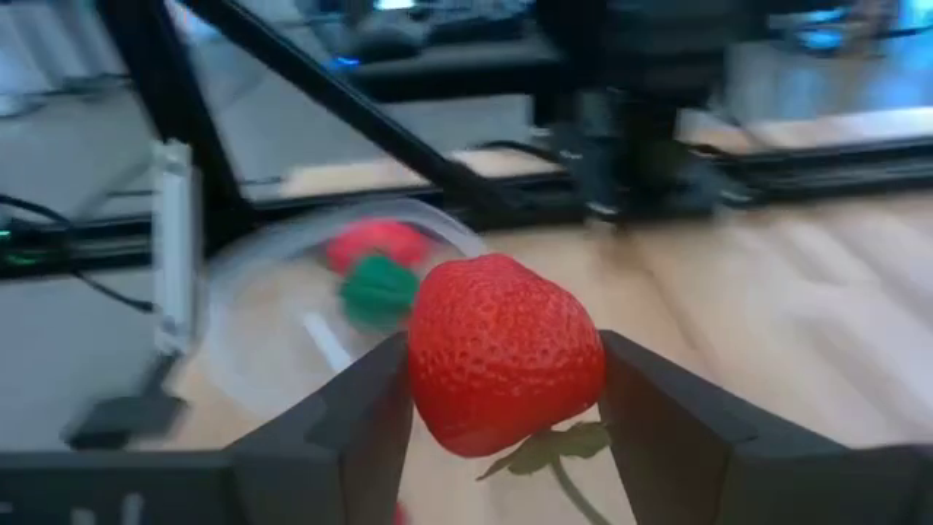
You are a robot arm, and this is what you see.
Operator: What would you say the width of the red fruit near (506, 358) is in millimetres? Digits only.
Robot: 36
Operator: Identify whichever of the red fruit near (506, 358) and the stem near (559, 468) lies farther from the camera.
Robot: stem
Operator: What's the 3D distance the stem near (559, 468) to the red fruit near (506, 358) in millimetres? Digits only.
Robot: 173
